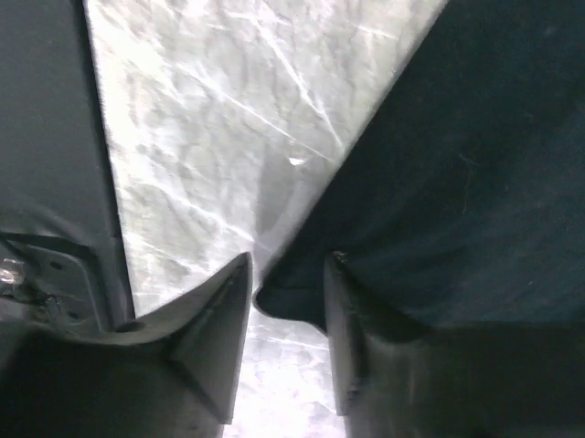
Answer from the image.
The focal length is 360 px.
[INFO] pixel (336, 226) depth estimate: 146 mm
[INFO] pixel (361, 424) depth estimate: 74 mm
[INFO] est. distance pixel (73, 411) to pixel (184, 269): 139 mm
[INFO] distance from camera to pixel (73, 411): 41 mm
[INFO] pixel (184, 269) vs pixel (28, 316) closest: pixel (184, 269)
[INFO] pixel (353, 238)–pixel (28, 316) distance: 196 mm
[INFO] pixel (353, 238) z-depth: 149 mm
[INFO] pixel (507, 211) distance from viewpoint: 132 mm
